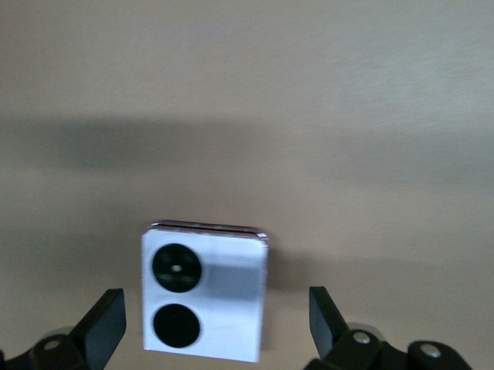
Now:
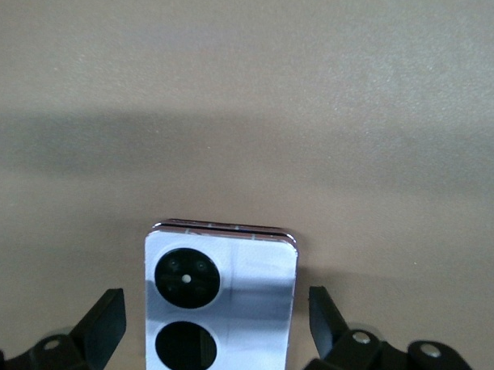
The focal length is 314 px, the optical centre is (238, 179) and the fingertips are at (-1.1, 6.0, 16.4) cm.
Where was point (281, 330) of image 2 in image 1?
[253, 310]
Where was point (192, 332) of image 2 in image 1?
[180, 312]
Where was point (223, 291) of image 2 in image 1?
[206, 278]
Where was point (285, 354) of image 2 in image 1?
[256, 331]
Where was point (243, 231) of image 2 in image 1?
[224, 230]
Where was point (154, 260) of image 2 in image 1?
[150, 253]
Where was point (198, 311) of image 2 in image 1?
[185, 295]
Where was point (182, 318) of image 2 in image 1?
[173, 301]
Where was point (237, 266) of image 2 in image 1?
[216, 258]
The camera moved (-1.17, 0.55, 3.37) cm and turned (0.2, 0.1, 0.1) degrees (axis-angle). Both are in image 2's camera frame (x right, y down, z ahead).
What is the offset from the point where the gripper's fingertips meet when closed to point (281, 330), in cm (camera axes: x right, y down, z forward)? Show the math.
Same point in image 1: (253, 310)
Lens distortion: small
With the camera's turn undone = (253, 310) rotated by (-0.2, -0.1, -0.1) degrees = (253, 311)
Disparity in x = 253 - 281 = -28 px
Pixels from centre = 253 - 238 = 15 px
Depth = (focal length · move right - pixels from centre · move ahead) / disparity = (314 · (-1.17) - 15 · 3.37) / (-28) = (-367.38 - 50.55) / (-28) = -417.93 / (-28) = 14.9 cm
Right of the camera = (x - centre x) · depth / focal length = (281 - 238) · 14.9 / 314 = 2.0 cm
Down from the camera = (y - centre y) · depth / focal length = (330 - 179) · 14.9 / 314 = 7.2 cm
Offset = (right, down, depth) - fingertips = (2.0, 7.2, 14.9) - (-1.1, 6.0, 16.4) = (3.1, 1.2, -1.5) cm
Is that point where the fingertips would close? maybe
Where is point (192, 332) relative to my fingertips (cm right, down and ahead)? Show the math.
Same point in image 1: (180, 312)
Lens distortion: small
With the camera's turn undone = (180, 312) rotated by (-0.2, -0.1, -0.1) degrees = (180, 313)
Disparity in y = 313 - 332 = -19 px
Pixels from centre = 313 - 179 = 134 px
Depth = (focal length · move down - pixels from centre · move ahead) / disparity = (314 · 0.55 - 134 · 3.37) / (-19) = (172.7 - 451.58) / (-19) = -278.88 / (-19) = 14.7 cm
Right of the camera = (x - centre x) · depth / focal length = (192 - 238) · 14.7 / 314 = -2.2 cm
Down from the camera = (y - centre y) · depth / focal length = (332 - 179) · 14.7 / 314 = 7.2 cm
Offset = (right, down, depth) - fingertips = (-2.2, 7.2, 14.7) - (-1.1, 6.0, 16.4) = (-1.1, 1.2, -1.7) cm
Is that point where the fingertips would close? maybe
